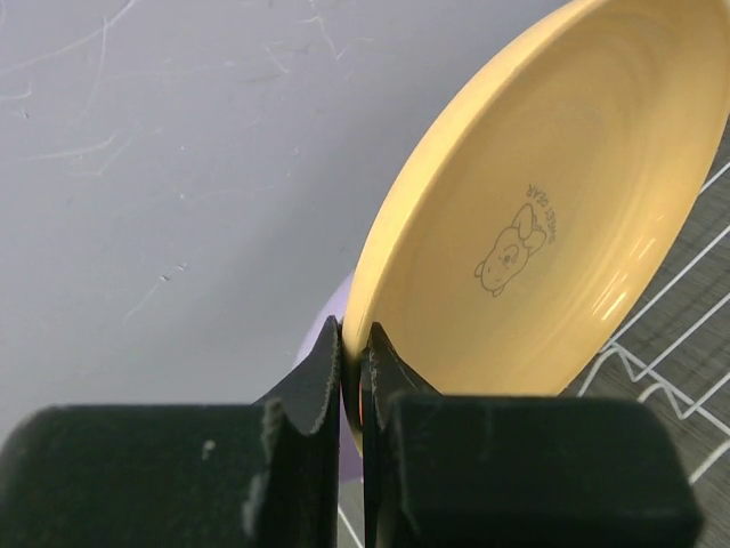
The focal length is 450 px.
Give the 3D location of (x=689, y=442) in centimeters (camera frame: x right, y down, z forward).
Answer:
(20.0, 10.3, 27.4)

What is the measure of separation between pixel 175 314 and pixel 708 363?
14.71 inches

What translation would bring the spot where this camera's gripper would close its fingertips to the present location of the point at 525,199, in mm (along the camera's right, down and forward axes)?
(69, -50, 34)

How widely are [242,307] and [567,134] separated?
0.939ft

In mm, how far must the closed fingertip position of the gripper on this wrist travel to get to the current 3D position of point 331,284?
276

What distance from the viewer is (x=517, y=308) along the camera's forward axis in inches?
8.83

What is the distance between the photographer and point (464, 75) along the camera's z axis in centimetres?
37.5

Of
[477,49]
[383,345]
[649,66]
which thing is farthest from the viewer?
[477,49]

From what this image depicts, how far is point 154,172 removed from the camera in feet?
0.910

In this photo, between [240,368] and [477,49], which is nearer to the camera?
[477,49]

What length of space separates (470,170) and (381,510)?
0.121 metres

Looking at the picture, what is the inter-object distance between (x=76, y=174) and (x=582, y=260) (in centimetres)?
28.4

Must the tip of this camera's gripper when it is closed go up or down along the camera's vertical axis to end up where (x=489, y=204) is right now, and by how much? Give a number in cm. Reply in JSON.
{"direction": "up", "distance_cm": 4.6}

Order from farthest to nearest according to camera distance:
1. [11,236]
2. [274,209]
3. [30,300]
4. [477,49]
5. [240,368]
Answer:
[240,368] > [477,49] > [274,209] > [30,300] > [11,236]

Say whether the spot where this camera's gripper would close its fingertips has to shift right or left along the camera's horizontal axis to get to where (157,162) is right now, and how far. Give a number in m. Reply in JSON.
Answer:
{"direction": "left", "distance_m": 0.125}

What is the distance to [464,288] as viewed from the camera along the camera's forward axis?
189mm

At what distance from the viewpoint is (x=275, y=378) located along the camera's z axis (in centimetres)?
45.6

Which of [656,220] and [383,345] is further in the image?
[656,220]

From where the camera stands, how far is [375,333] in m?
0.127

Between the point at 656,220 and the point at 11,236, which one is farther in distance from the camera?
the point at 11,236

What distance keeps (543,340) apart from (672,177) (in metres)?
0.101

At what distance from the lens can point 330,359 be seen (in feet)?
0.348

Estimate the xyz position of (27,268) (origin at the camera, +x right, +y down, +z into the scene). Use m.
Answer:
(-0.204, -0.005, 0.268)

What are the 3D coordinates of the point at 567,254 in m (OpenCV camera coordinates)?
(0.102, -0.011, 0.226)

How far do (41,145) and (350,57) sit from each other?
195 mm

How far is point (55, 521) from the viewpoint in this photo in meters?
0.029

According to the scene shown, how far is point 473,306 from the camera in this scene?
0.201 metres
